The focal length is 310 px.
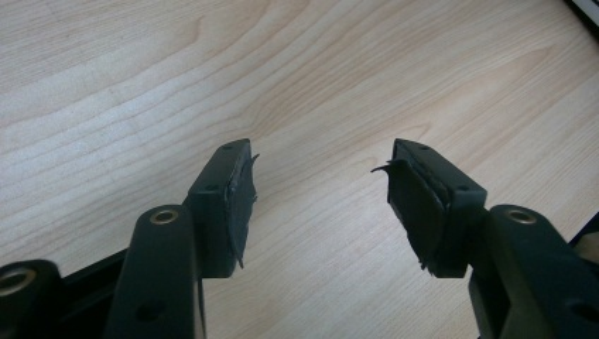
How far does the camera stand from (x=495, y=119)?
8.81 inches

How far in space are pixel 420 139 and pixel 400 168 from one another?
11.5 cm

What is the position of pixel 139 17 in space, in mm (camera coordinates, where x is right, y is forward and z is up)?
(-94, 180, 90)

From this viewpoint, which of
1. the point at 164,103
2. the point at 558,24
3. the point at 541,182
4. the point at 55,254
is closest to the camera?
the point at 55,254

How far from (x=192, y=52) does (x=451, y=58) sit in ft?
0.600

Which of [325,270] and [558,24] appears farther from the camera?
[558,24]

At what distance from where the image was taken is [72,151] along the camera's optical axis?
158 mm

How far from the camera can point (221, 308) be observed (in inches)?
6.22

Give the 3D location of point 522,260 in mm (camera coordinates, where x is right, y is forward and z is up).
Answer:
(44, 59, -18)

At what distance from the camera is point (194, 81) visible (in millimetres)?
180

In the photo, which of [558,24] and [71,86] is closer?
[71,86]

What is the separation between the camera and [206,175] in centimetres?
8.6

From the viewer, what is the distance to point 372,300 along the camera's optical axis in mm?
176

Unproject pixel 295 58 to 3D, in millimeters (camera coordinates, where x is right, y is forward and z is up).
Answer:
(-1, 198, 72)

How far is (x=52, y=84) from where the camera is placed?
0.532ft

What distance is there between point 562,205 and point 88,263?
0.306m

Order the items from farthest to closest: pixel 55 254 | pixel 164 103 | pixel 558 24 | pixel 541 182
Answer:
pixel 558 24
pixel 541 182
pixel 164 103
pixel 55 254

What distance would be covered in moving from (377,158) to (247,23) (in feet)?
0.395

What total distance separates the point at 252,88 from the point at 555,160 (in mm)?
231

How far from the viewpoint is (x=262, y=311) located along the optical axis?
0.532 ft

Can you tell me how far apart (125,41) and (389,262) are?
202 millimetres

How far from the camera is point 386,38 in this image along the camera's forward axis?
0.217 meters

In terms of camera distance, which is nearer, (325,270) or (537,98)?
(325,270)
